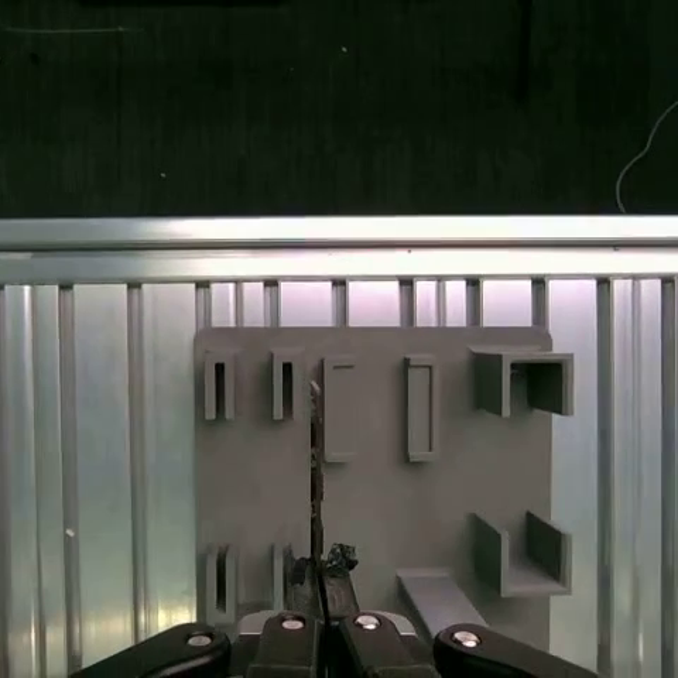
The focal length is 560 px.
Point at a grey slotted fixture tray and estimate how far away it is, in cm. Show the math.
Location: (438, 483)
Edge pixels: (197, 485), (550, 485)
Apparent size = 550 - 197 = 353 px
Actual size ≈ 20.4 cm
Distance from the camera = focal length × actual size / apparent size = 560 × 20.4 / 353 = 32.4 cm
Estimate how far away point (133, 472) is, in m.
0.32
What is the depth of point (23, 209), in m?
1.14
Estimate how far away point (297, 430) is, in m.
0.32
